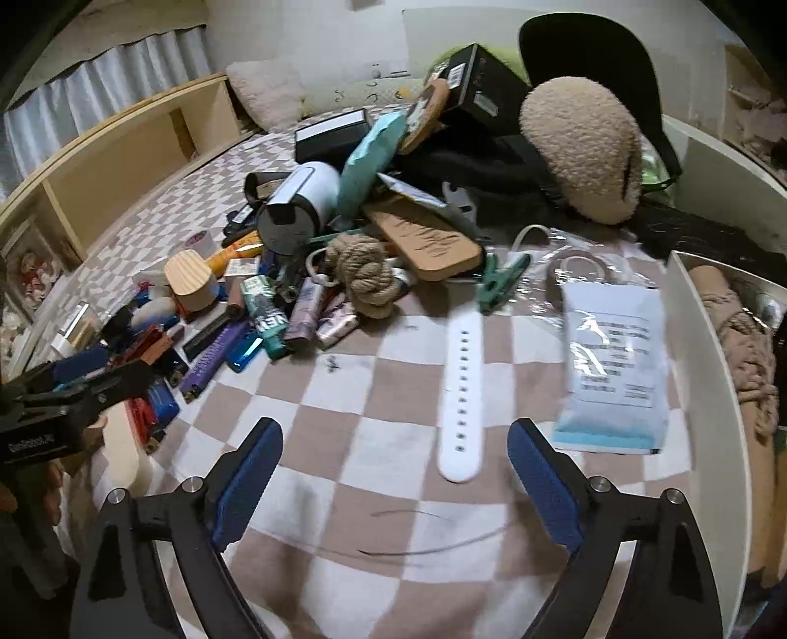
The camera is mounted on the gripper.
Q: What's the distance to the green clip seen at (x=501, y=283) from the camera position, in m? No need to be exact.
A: 0.18 meters.
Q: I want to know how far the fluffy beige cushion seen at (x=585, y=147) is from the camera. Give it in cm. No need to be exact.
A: 18 centimeters.
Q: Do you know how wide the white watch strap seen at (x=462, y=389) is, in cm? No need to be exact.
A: 2 centimeters.
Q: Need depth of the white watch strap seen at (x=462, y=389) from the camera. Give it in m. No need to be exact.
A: 0.16 meters.
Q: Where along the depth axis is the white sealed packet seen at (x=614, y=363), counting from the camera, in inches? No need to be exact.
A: 5 inches.
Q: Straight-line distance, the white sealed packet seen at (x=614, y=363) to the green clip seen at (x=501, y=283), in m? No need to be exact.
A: 0.09 meters.
